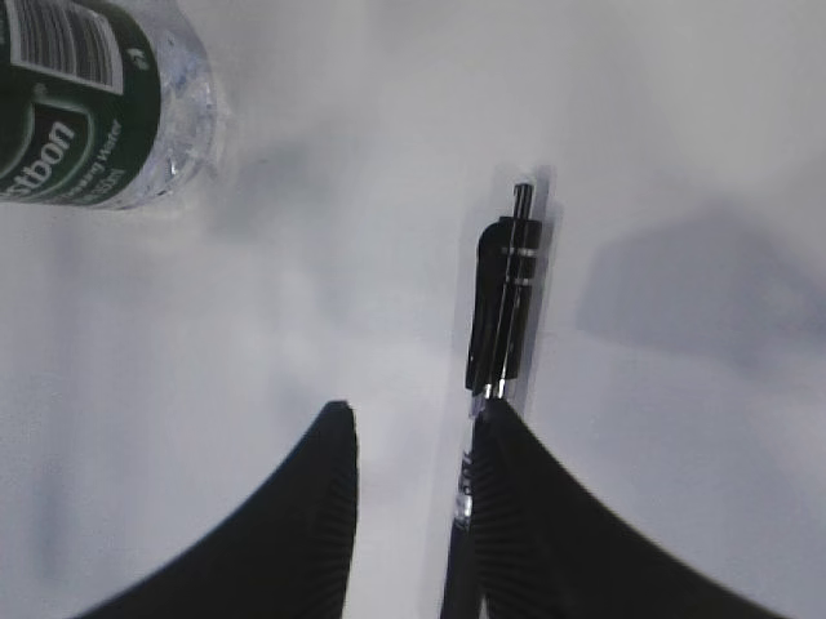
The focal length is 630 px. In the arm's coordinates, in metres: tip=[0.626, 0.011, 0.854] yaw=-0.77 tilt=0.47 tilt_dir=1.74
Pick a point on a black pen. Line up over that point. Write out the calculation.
Black pen: pixel (509, 241)
Going straight down, the gripper lands at: (478, 351)
Offset right in the image ≈ 0.008 m
Offset up in the image ≈ 0.030 m
Image right, in the arm's axes = (cos(yaw), sin(yaw)) = (cos(-0.77), sin(-0.77)) = (0.718, -0.696)
Image up, in the arm's axes = (-sin(yaw), cos(yaw)) = (0.696, 0.718)
Move = offset right × image right + offset up × image up = 0.008 × (0.718, -0.696) + 0.030 × (0.696, 0.718) = (0.027, 0.016) m
Goal = tip + move = (0.626, 0.011) + (0.027, 0.016) = (0.653, 0.027) m
Length of the move = √(0.027² + 0.016²) = 0.031 m
Lined up before the move (within 0.02 m)? 0.031 ≥ 0.02, so no
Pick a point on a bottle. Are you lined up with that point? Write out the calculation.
Bottle: pixel (110, 108)
Going straight down, the gripper lands at: (478, 351)
Offset right in the image ≈ -0.089 m
Offset up in the image ≈ 0.063 m
Image right, in the arm's axes = (cos(yaw), sin(yaw)) = (cos(-0.77), sin(-0.77)) = (0.718, -0.696)
Image up, in the arm's axes = (-sin(yaw), cos(yaw)) = (0.696, 0.718)
Move = offset right × image right + offset up × image up = -0.089 × (0.718, -0.696) + 0.063 × (0.696, 0.718) = (-0.020, 0.107) m
Goal = tip + move = (0.626, 0.011) + (-0.020, 0.107) = (0.606, 0.118) m
Length of the move = √((-0.020)² + 0.107²) = 0.109 m
Lined up (within 0.02 m)? 0.109 ≥ 0.02, so no
